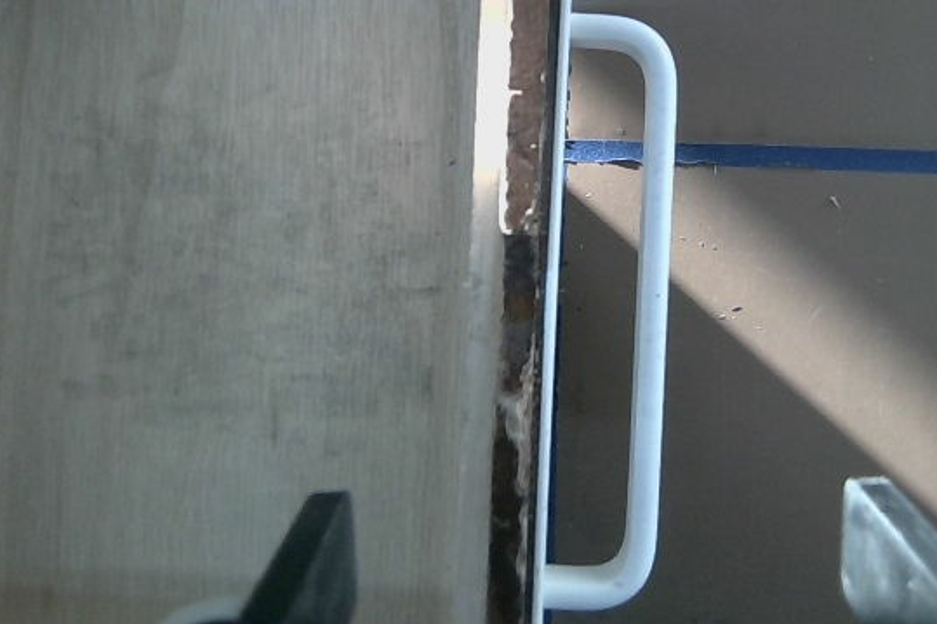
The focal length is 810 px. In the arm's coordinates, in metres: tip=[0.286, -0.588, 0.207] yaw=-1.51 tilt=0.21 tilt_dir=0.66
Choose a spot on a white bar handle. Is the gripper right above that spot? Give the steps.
White bar handle: pixel (571, 586)
Where the gripper would land: (620, 371)
Offset right in the image: about -0.011 m
Offset up in the image: about -0.040 m
Image right, in the arm's axes = (cos(yaw), sin(yaw)) = (cos(-1.51), sin(-1.51)) = (0.061, -0.998)
Image up, in the arm's axes = (-sin(yaw), cos(yaw)) = (0.998, 0.061)
Move = offset right * image right + offset up * image up = -0.011 * (0.061, -0.998) + (-0.040) * (0.998, 0.061) = (-0.041, 0.009) m
Target = tip + move = (0.286, -0.588) + (-0.041, 0.009) = (0.245, -0.579) m
Distance to move = sqrt((-0.041)^2 + 0.009^2) = 0.042 m
Lined up (within 0.02 m)? 0.042 >= 0.02, so no
